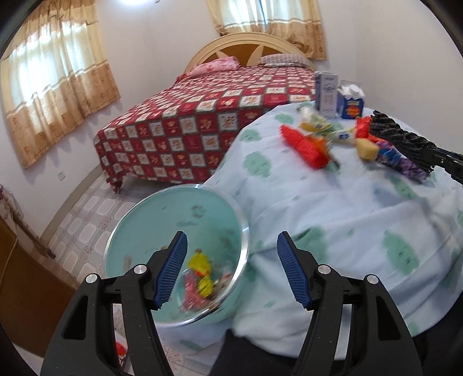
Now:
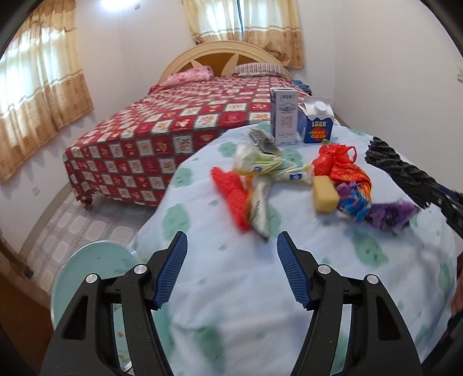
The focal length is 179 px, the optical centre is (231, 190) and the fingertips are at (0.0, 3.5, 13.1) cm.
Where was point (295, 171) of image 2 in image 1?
[343, 132]
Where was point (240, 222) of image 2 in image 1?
[313, 160]
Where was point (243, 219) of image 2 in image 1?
[316, 158]
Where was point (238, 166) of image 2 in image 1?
[306, 121]
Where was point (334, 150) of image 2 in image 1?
[368, 120]
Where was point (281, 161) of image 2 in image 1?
[332, 124]
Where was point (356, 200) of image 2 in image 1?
[390, 149]
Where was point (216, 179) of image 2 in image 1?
[286, 133]
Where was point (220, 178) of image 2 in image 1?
[289, 132]
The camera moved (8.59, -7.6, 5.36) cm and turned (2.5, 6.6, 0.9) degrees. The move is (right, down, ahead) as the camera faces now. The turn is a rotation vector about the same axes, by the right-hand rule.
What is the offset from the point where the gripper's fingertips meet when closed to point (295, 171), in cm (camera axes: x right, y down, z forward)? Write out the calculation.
In image 1: (343, 132)
Lens distortion: too large to triangulate
Depth by eye ≈ 26.6 cm
Right of the camera ≈ 9.9 cm
Down from the camera ≈ -2.9 cm
From the fingertips = (right, down, depth) − fingertips = (9.9, -2.9, 26.6) − (0.0, 3.5, 13.1) = (9.9, -6.4, 13.5) cm
Is that point where the fingertips would close? no
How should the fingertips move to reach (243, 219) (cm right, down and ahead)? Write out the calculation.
In image 1: (316, 158)
Lens distortion: too large to triangulate
Depth by eye ≈ 21.4 cm
Right of the camera = (x − centre x) × depth ÷ focal length = (243 − 231) × 21.4 ÷ 179 = 1.4 cm
Down from the camera = (y − centre y) × depth ÷ focal length = (219 − 190) × 21.4 ÷ 179 = 3.5 cm
From the fingertips = (right, down, depth) − fingertips = (1.4, 3.5, 21.4) − (0.0, 3.5, 13.1) = (1.4, 0.0, 8.3) cm
Is that point where the fingertips would close? no
